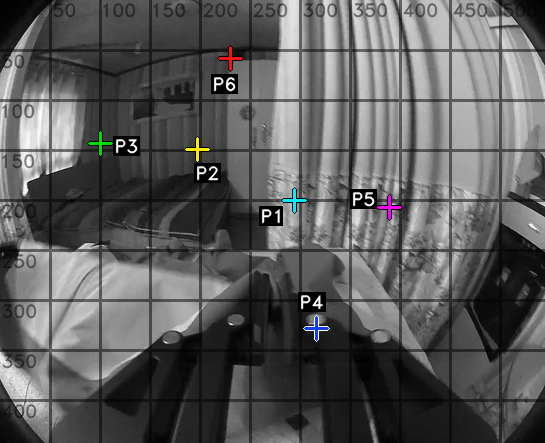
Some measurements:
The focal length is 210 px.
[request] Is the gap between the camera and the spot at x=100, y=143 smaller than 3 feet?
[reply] No
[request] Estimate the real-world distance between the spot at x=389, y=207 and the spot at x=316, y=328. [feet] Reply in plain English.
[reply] I'd say 2.1 feet.
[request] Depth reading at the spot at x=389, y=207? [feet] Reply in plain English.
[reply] Looks like 1.9 feet.
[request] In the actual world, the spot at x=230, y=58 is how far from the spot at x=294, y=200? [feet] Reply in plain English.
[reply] Roughly 10.5 feet.
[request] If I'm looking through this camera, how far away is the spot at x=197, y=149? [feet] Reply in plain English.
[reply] Its depth is about 9.9 feet.
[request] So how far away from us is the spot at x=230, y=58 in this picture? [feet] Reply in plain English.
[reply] 8.1 feet, roughly.
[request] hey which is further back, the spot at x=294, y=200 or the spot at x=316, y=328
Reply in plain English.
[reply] The spot at x=294, y=200 is the farther one.
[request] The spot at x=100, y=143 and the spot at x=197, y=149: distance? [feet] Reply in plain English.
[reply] Approximately 6.1 feet.
